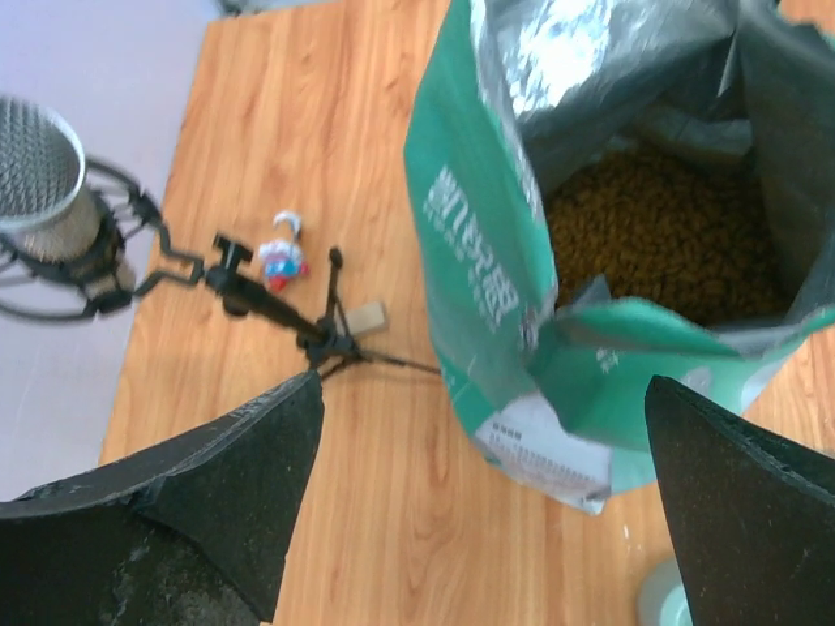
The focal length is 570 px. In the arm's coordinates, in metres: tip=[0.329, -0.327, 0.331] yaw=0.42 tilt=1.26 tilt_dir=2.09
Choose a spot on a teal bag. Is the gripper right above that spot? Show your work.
Teal bag: at (553, 78)
Spot straight below the gripper: (597, 479)
Offset right in the picture ≈ 0.024 m, ignoring height (the point only appears left of the landing spot because of the viewpoint)
Offset up in the picture ≈ 0.083 m
Picture right, in the arm's axes = (cos(yaw), sin(yaw)) = (cos(0.42), sin(0.42)) = (0.913, 0.408)
Picture up, in the arm's axes = (-sin(yaw), cos(yaw)) = (-0.408, 0.913)
Move = offset right · picture right + offset up · picture up = 0.024 · (0.913, 0.408) + 0.083 · (-0.408, 0.913) = (-0.012, 0.086) m
Goal = tip + move = (0.329, -0.327) + (-0.012, 0.086) = (0.317, -0.241) m
Length of the move = √((-0.012)² + 0.086²) = 0.087 m
Lined up (within 0.02 m)? 0.087 ≥ 0.02, so no
